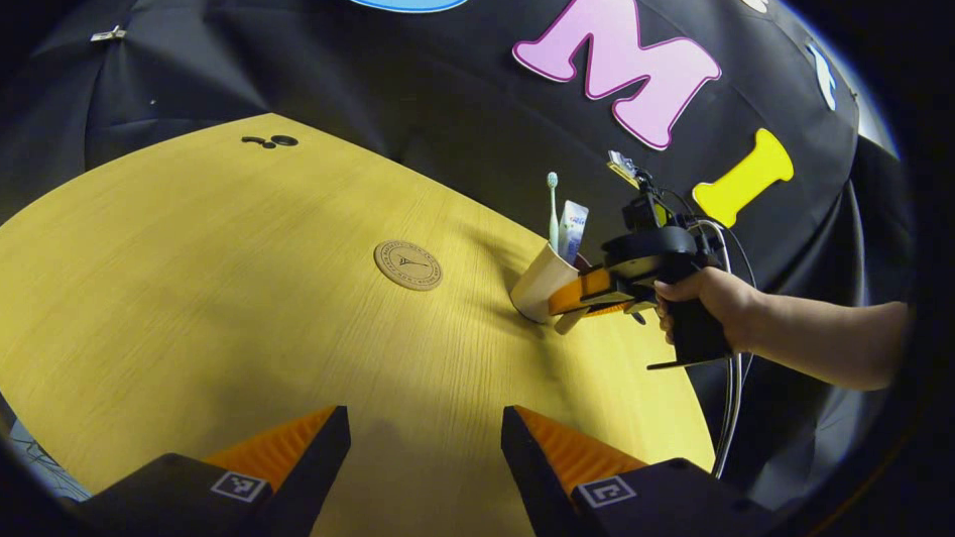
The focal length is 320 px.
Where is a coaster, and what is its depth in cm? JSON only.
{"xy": [407, 264], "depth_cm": 39.2}
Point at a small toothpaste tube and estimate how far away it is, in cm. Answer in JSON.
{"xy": [574, 211], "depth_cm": 40.5}
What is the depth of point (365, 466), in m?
0.185
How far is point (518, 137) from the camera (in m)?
0.543
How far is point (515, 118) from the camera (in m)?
0.514
